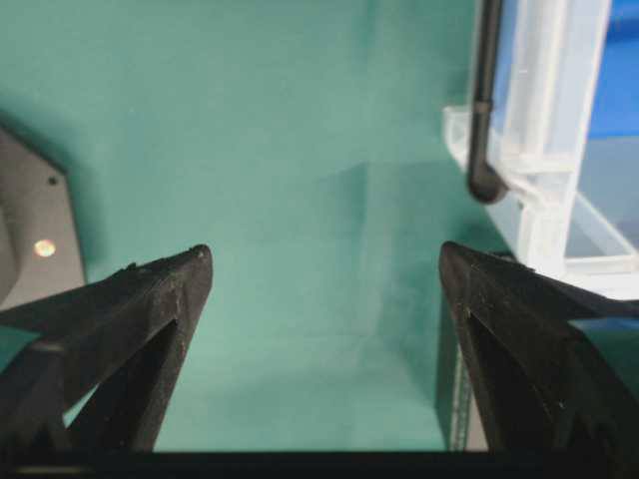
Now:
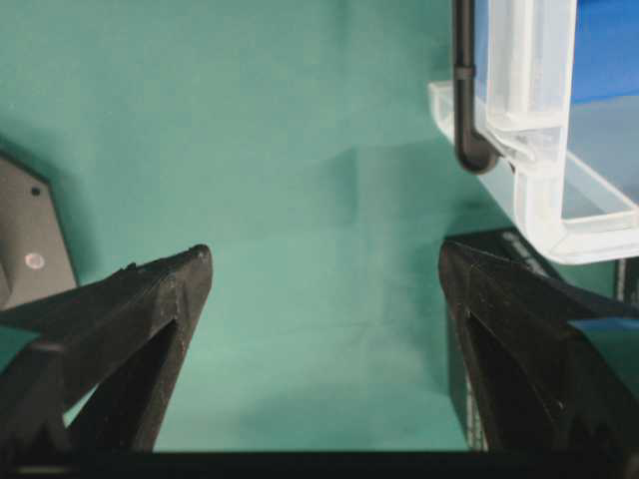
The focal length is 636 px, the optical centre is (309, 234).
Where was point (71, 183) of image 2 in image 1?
[86, 174]
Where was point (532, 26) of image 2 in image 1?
[553, 76]
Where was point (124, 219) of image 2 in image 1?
[135, 213]
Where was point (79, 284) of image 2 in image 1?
[85, 277]
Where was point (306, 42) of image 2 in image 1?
[328, 58]
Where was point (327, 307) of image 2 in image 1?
[325, 315]
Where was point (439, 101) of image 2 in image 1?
[454, 125]
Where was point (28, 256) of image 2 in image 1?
[39, 244]
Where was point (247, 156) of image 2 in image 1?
[260, 162]
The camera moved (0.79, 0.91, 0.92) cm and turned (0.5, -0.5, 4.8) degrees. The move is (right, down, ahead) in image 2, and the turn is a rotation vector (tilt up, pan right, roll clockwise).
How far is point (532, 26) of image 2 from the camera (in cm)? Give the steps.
Match in image 1: (553, 76)
Lens distortion: small
Without the rotation = (553, 76) rotated by (-0.5, 0.5, -4.8) degrees = (545, 61)
Shift in y = 61 − 26 = 35 px
Pixels from centre = 61 − 234 = -173 px
Depth = (focal length × move down − pixels from centre × move ahead) / shift = (636 × 0.91 − (-173) × 0.92) / 35 = (578.76 − (-159.16)) / 35 = 737.92 / 35 = 21.1 cm
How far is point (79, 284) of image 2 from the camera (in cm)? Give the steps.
Match in image 1: (85, 277)
Lens distortion: small
Without the rotation = (85, 277) rotated by (-0.5, 0.5, -4.8) degrees = (96, 301)
Shift in x = 96 − 79 = 17 px
Pixels from centre = 96 − 309 = -213 px
Depth = (focal length × move right − pixels from centre × move ahead) / shift = (636 × 0.79 − (-213) × 0.92) / 17 = (502.44 − (-195.96)) / 17 = 698.4 / 17 = 41.1 cm
